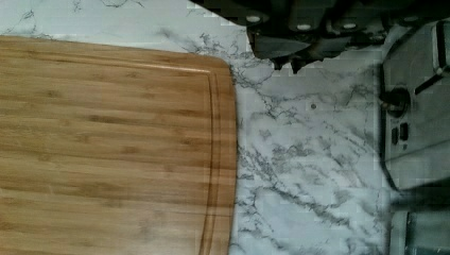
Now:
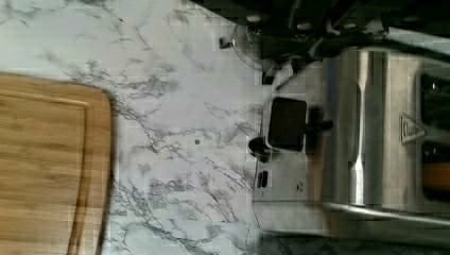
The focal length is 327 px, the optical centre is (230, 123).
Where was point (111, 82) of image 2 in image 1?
[225, 53]
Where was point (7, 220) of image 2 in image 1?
[149, 182]
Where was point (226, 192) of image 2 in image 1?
[350, 157]
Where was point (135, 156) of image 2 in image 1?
[255, 122]
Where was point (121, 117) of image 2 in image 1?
[238, 85]
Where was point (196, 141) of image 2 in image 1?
[313, 106]
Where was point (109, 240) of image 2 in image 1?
[240, 204]
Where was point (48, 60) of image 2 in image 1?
[165, 36]
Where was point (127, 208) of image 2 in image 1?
[254, 173]
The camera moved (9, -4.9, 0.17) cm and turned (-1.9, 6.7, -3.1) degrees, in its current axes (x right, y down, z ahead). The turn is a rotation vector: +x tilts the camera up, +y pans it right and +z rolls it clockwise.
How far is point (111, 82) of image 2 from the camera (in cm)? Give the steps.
Same point in image 1: (225, 53)
Lens distortion: small
Without the rotation = (225, 53) rotated by (1.9, -6.7, 3.1) degrees = (191, 40)
Parallax in x = 191 - 111 = 80 px
Pixels from centre = 191 - 230 = -39 px
Depth = (focal length × move right - pixels from centre × move ahead) / parallax = (327 × 9 - (-39) × 0.17) / 80 = (2943 - (-6.63)) / 80 = 2949.63 / 80 = 36.9 cm
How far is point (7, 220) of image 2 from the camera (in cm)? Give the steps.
Same point in image 1: (149, 182)
Lens distortion: small
Without the rotation = (149, 182) rotated by (1.9, -6.7, 3.1) degrees = (105, 167)
Parallax in x = 105 - 7 = 98 px
Pixels from centre = 105 - 230 = -125 px
Depth = (focal length × move right - pixels from centre × move ahead) / parallax = (327 × 9 - (-125) × 0.17) / 98 = (2943 - (-21.25)) / 98 = 2964.25 / 98 = 30.2 cm
